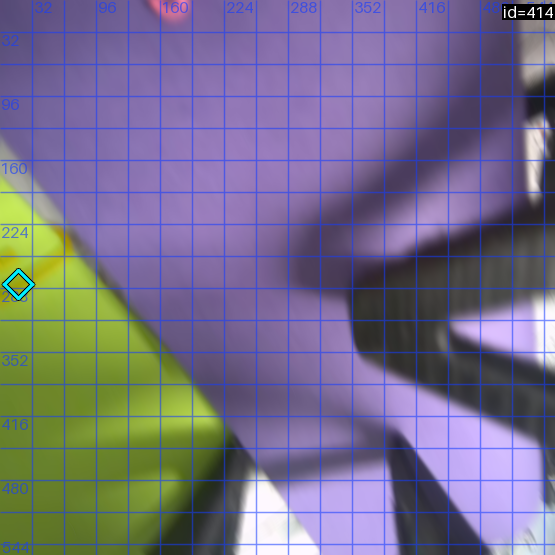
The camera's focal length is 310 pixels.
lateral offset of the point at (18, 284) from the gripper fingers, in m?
0.061 to the left
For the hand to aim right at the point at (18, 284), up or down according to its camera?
up
